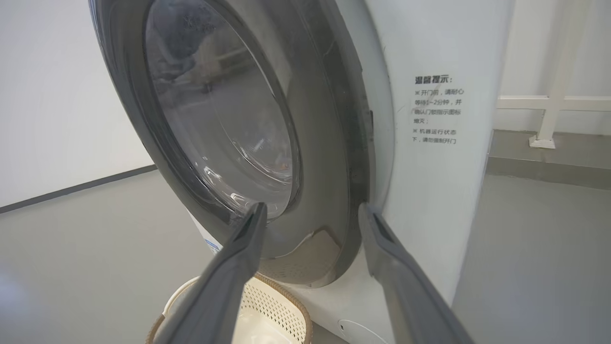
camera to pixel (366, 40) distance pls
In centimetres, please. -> Pixel (366, 40) sits about 15.3 centimetres away.
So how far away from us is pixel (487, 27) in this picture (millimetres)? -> 114 millimetres or so.
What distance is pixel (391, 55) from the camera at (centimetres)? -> Pixel (391, 55) sits about 14.7 centimetres away.
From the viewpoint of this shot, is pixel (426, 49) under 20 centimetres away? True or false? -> True.
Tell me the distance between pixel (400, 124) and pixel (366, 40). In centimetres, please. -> approx 6.1 centimetres
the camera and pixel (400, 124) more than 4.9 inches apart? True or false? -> True.
